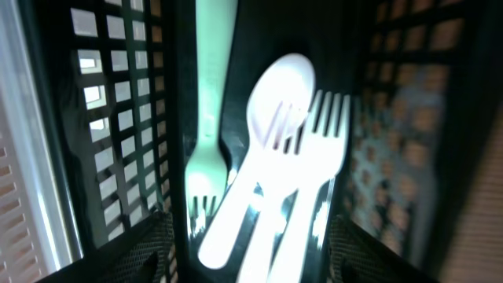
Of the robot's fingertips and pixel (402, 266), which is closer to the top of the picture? The robot's fingertips are nearer the top of the picture than pixel (402, 266).
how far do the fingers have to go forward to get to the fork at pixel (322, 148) 6 centimeters.
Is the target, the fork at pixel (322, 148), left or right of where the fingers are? Right, judging by the image.
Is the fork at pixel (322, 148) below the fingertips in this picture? No.
